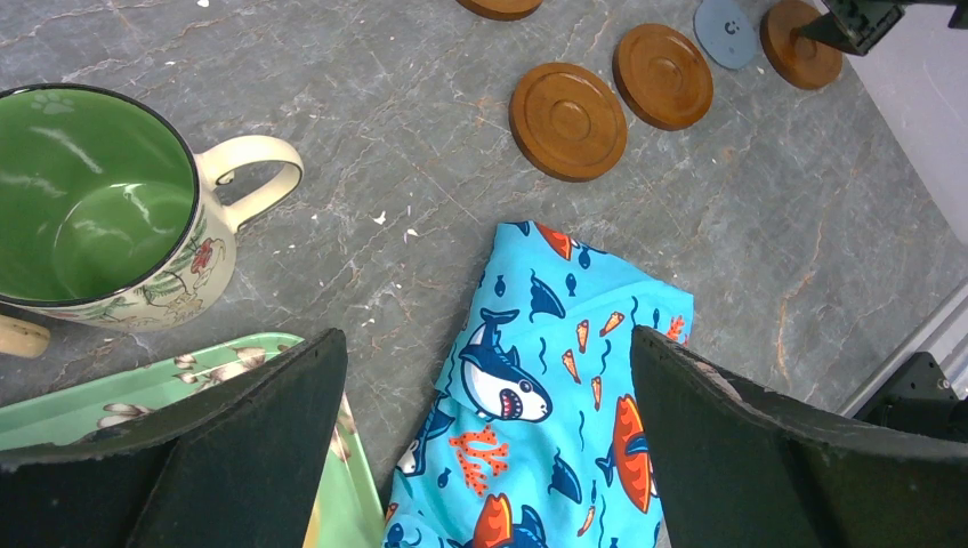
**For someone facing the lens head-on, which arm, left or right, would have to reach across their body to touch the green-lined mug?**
left

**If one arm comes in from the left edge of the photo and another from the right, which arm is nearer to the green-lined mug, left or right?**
left

